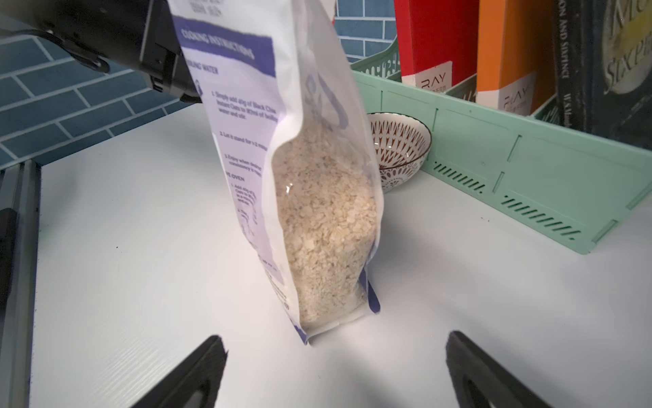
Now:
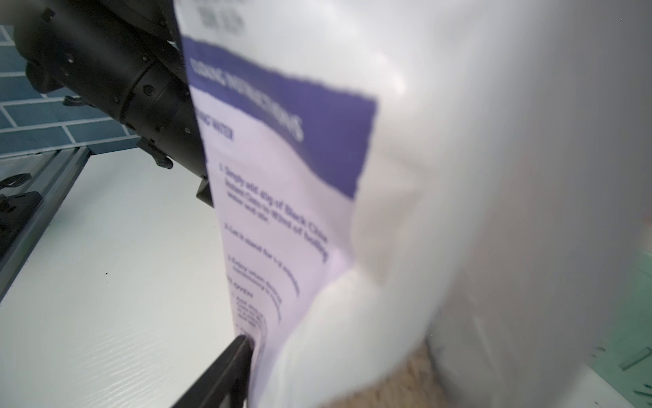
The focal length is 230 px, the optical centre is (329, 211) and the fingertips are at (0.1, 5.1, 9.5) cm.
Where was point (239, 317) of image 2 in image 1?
[238, 201]
